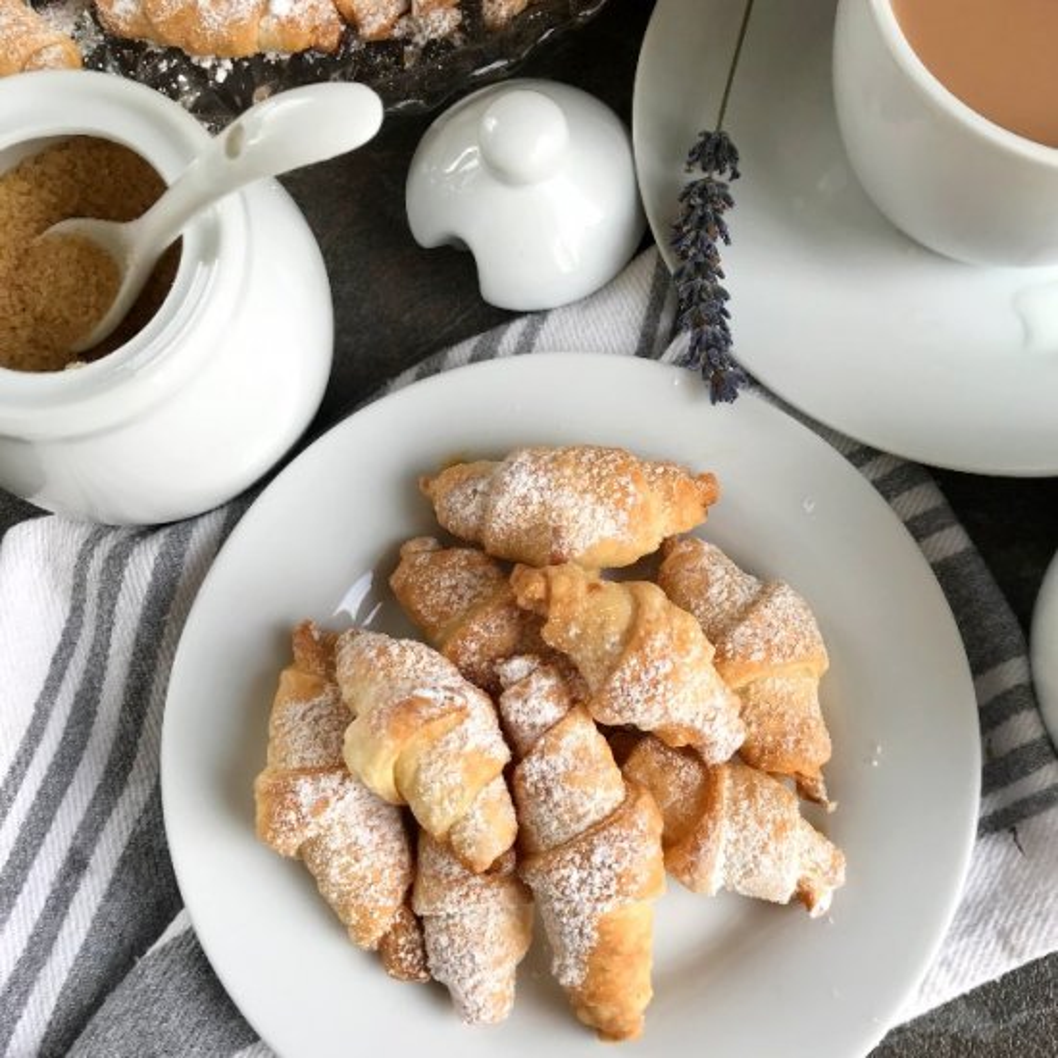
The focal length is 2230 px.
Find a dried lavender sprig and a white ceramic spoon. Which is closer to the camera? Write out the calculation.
Dried lavender sprig: at (706, 264), depth ~ 56.7 cm
White ceramic spoon: at (229, 172), depth ~ 50.0 cm
Depths: 50.0 < 56.7
Closer: white ceramic spoon
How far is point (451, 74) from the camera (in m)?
0.601
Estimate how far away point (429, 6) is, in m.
0.588
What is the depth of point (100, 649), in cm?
60.9
